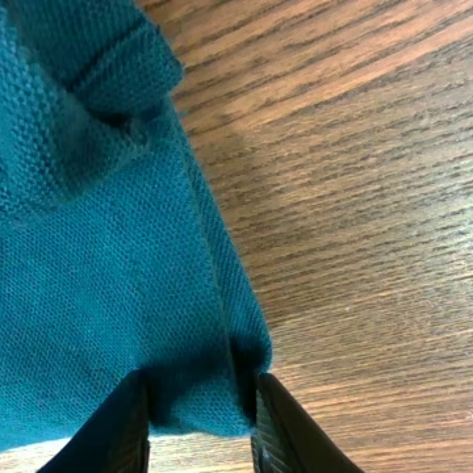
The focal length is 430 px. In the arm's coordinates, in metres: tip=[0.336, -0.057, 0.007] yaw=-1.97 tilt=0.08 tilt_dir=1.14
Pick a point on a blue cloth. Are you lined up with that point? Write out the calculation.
Blue cloth: pixel (17, 270)
Going straight down, the gripper lands at: (207, 384)
Error right in the image ≈ -0.046 m
Error up in the image ≈ 0.022 m
Image right, in the arm's axes = (cos(yaw), sin(yaw)) = (cos(-1.97), sin(-1.97)) = (-0.389, -0.921)
Image up, in the arm's axes = (-sin(yaw), cos(yaw)) = (0.921, -0.389)
Move = error right · image right + error up · image up = -0.046 · (-0.389, -0.921) + 0.022 · (0.921, -0.389) = (0.038, 0.034) m
Goal = tip + move = (0.336, -0.057) + (0.038, 0.034) = (0.374, -0.023) m
Length of the move = √(0.038² + 0.034²) = 0.051 m
Lined up (within 0.02 m)? 0.051 ≥ 0.02, so no
